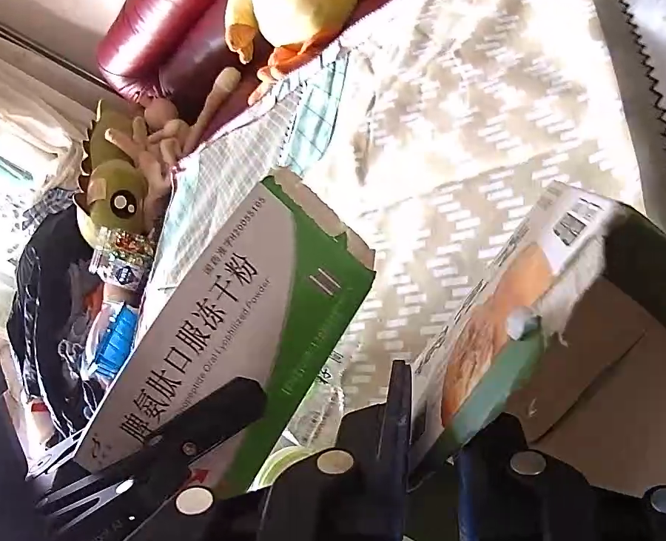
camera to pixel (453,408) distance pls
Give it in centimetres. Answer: 8.5 centimetres
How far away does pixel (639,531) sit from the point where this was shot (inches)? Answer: 2.2 inches
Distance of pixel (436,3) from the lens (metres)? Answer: 0.365 metres
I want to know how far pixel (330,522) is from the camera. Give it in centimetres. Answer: 7.0 centimetres
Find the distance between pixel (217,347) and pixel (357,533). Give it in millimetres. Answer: 116 millimetres
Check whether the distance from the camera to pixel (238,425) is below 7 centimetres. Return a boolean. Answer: False
